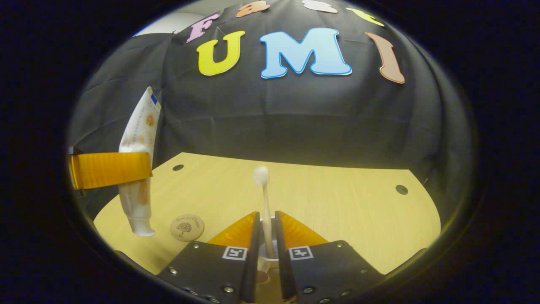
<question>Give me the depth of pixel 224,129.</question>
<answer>62.1cm</answer>
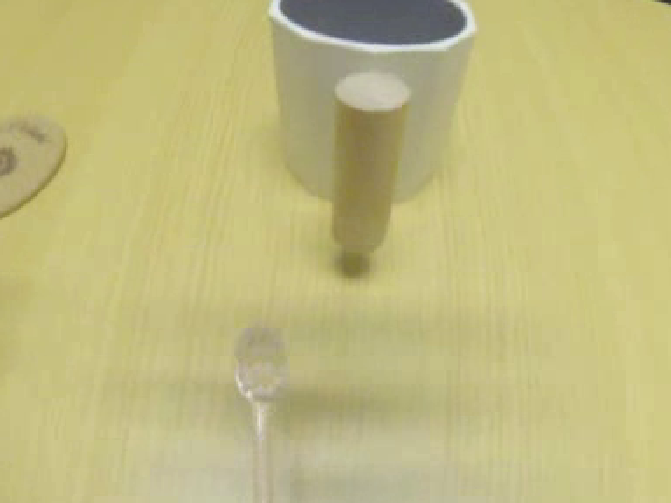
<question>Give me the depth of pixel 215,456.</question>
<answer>18.7cm</answer>
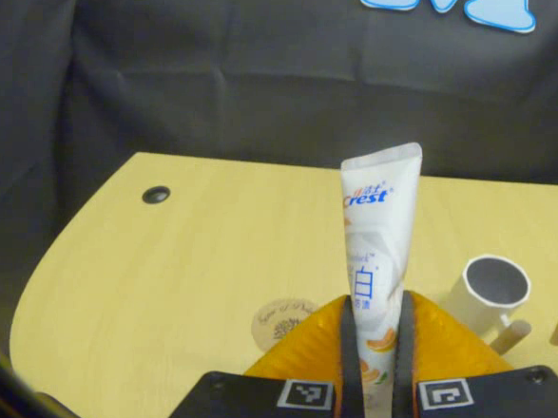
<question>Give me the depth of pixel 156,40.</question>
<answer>65.3cm</answer>
